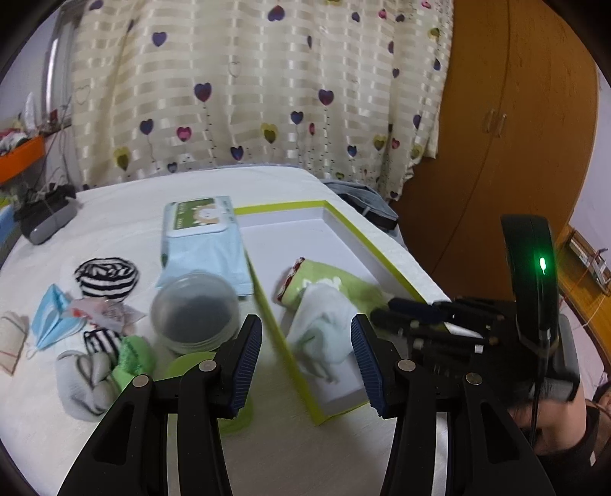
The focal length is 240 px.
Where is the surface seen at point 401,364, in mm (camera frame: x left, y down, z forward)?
(-35, 39, 75)

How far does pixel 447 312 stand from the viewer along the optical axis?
6.79 inches

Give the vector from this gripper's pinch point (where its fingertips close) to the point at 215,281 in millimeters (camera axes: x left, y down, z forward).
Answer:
(70, -18, 45)

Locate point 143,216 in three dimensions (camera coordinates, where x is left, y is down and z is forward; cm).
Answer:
(27.4, -7.2, 32.7)

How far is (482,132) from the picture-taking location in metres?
0.604

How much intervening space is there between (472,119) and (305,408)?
1036mm

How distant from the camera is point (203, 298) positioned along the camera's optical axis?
0.532 feet

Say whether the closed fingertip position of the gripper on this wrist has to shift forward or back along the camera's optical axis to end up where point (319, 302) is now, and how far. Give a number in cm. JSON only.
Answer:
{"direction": "forward", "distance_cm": 4.4}

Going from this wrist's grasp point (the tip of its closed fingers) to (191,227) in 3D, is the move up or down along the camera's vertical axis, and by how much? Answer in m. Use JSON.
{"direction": "up", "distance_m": 0.065}

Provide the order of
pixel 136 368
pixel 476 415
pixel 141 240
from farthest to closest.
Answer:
pixel 141 240 > pixel 136 368 > pixel 476 415

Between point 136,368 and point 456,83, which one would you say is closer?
point 136,368

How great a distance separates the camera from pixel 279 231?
338 mm

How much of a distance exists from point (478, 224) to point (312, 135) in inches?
28.53

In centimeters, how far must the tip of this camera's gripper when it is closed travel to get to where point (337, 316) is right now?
4.5

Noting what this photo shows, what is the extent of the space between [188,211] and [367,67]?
32.73 inches

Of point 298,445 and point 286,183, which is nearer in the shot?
point 298,445

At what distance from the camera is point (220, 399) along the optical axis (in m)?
0.063

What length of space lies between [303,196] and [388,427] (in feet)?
1.335

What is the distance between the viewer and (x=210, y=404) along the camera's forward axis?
0.197 ft

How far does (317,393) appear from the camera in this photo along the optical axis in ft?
0.560

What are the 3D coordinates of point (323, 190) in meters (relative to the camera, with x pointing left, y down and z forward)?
(-0.039, -0.148, 0.491)

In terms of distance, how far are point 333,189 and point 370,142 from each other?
317 millimetres

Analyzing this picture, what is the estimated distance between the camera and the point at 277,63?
20.55 inches

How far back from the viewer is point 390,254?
1.110ft

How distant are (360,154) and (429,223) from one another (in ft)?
1.427

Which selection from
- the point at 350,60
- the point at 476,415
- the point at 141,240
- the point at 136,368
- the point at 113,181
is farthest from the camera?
the point at 350,60

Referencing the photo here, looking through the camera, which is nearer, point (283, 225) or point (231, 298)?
point (231, 298)
